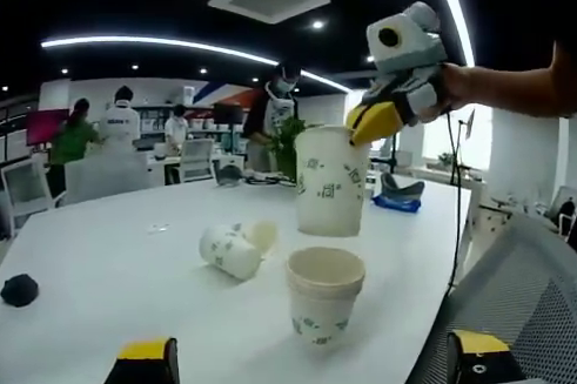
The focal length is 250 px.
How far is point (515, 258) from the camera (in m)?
0.234
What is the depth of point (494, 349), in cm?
7.1
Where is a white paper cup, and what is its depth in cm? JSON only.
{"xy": [324, 276], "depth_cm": 24.4}
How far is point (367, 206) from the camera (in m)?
0.874
